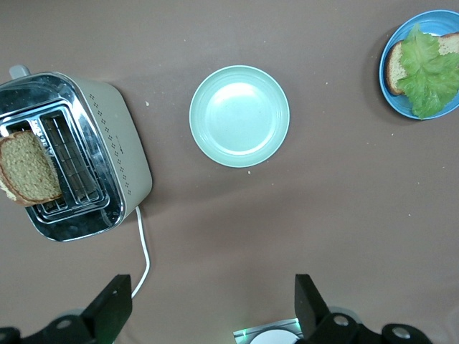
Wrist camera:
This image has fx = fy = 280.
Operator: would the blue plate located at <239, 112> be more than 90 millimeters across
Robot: Yes.
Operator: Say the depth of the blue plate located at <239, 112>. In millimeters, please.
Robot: About 566 millimeters.
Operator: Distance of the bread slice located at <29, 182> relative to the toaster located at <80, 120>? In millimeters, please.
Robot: About 114 millimeters.
